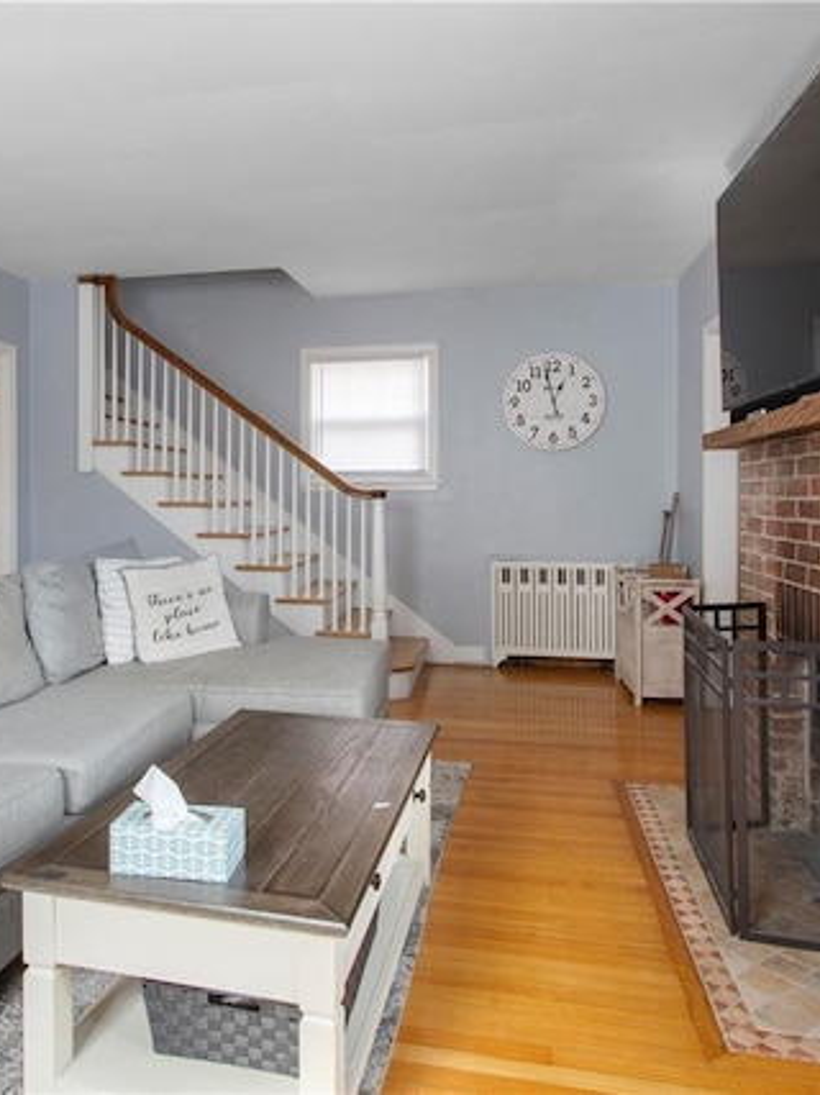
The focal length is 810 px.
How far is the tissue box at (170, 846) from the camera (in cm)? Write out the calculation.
Endpoints: (108, 840), (245, 846)
Physical size: about 23.2 cm
Apparent size = sqrt((245 - 108)^2 + (846 - 840)^2) = 137 px
Distance from the camera = focal length * physical size / apparent size = 810 * 23.2 / 137 = 137.2 cm
